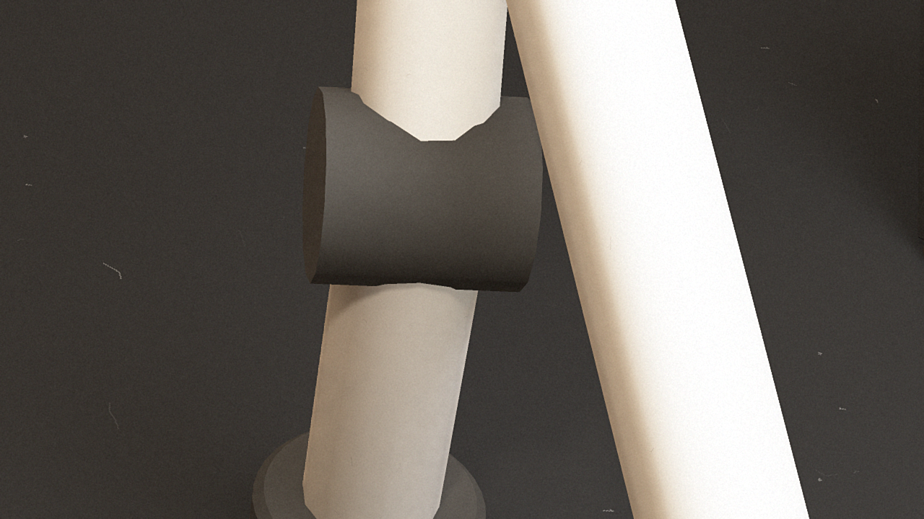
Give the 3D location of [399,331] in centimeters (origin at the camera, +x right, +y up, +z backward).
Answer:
(-2.2, -2.6, -98.8)

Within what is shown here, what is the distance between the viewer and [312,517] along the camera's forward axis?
41.63 inches

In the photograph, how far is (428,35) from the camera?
3.102 ft

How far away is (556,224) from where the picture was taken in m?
1.287

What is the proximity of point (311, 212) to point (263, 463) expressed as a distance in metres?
0.143

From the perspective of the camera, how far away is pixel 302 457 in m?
1.084

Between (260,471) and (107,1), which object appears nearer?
(260,471)

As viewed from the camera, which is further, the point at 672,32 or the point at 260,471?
the point at 260,471

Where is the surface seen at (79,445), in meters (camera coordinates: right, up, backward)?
(-0.155, -0.076, -1.123)

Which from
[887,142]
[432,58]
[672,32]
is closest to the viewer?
[672,32]

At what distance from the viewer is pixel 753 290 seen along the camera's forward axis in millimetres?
1268

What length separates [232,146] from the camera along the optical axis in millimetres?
1301

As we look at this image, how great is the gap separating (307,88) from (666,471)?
0.531m

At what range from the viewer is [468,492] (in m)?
1.080

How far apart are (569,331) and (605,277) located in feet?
1.165

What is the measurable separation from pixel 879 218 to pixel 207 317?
33.9 centimetres

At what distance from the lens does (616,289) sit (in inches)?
34.19

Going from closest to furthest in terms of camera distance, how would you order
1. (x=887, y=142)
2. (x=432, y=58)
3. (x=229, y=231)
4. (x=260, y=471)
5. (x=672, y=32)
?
(x=672, y=32) < (x=432, y=58) < (x=260, y=471) < (x=229, y=231) < (x=887, y=142)

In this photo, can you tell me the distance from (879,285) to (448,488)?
29.5cm

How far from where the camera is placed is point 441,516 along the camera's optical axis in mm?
1068

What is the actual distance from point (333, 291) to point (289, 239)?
252 millimetres

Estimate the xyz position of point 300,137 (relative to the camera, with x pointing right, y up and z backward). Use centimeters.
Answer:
(-7.7, 5.8, -131.4)
